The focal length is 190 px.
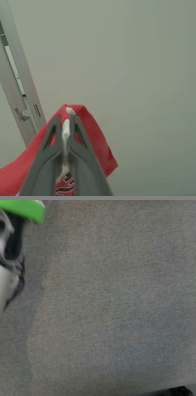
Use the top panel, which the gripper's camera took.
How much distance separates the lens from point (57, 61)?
43.3 centimetres

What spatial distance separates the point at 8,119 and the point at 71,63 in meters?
0.218

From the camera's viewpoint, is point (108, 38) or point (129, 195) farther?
point (129, 195)

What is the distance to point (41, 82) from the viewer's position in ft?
1.451

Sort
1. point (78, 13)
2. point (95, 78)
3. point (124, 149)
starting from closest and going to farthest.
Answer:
point (78, 13) < point (95, 78) < point (124, 149)

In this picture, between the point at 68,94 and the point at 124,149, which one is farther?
the point at 124,149

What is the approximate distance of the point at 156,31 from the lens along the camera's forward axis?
0.434m

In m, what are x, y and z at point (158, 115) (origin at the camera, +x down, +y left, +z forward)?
(0.042, -0.141, 0.485)

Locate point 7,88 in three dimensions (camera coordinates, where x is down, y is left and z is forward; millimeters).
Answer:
(-24, 223, 439)

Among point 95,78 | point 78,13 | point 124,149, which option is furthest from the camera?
point 124,149

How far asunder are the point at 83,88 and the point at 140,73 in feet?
0.428

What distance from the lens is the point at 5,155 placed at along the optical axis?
0.483 metres

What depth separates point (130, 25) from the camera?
42.7 cm

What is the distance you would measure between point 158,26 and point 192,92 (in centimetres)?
16.9

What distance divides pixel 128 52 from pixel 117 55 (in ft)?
0.080

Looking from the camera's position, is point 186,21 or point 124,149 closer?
point 186,21

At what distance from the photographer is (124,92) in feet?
1.522

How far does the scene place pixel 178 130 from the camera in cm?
49.9

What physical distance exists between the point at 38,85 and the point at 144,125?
27.5 cm

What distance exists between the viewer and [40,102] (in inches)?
17.91

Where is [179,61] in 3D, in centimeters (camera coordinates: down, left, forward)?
(-7.9, -17.3, 45.5)

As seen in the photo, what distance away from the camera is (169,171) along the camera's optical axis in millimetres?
529

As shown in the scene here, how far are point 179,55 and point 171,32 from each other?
5.3cm
